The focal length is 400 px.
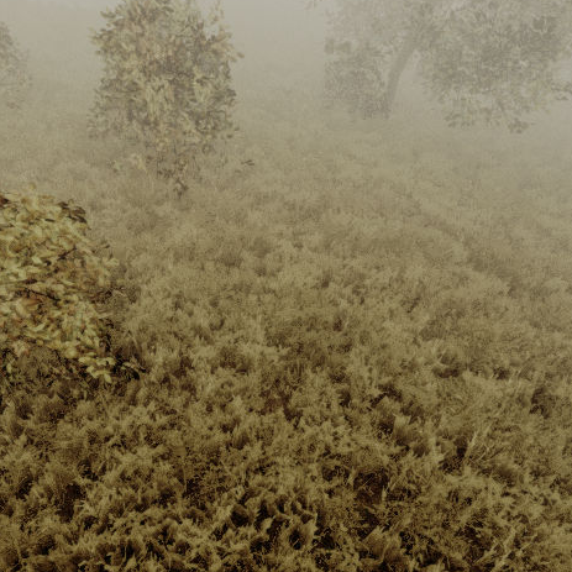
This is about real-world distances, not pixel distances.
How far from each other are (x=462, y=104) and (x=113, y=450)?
13.0 m

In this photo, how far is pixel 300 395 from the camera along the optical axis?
14.6 ft

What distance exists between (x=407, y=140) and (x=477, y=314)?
871 cm

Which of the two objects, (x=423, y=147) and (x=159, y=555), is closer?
(x=159, y=555)

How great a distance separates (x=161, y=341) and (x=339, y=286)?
3176 mm

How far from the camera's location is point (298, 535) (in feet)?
11.4

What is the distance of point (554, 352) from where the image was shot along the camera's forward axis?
5.79m

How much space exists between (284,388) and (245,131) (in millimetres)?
8489

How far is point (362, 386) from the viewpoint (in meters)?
4.62

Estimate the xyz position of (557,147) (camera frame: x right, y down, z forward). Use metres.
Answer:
(10.40, -5.26, 15.84)

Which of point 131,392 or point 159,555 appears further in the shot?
point 131,392

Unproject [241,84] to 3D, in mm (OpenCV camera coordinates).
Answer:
(-1683, -7434, 15091)

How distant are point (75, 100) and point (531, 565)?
12.7 metres

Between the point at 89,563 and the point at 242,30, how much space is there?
2993 centimetres

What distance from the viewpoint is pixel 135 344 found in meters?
4.52

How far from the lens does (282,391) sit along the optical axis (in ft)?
15.5

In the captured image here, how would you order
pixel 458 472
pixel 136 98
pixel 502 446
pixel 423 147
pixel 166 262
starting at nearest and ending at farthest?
pixel 458 472 < pixel 502 446 < pixel 166 262 < pixel 136 98 < pixel 423 147

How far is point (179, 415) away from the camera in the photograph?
4196mm

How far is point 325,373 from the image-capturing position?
15.7ft

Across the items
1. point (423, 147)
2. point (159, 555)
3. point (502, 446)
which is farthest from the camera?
point (423, 147)

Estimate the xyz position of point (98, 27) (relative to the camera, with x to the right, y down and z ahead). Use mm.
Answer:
(-8624, -11751, 18518)

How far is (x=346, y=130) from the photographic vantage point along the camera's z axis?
12.7 m
